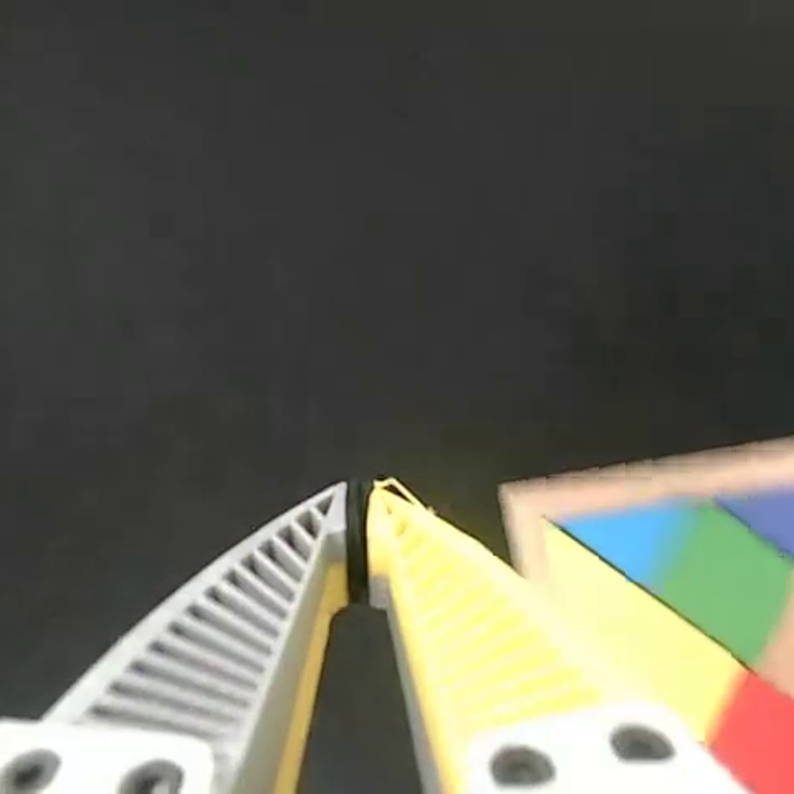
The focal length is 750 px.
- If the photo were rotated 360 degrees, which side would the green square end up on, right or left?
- right
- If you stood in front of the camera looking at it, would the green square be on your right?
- no
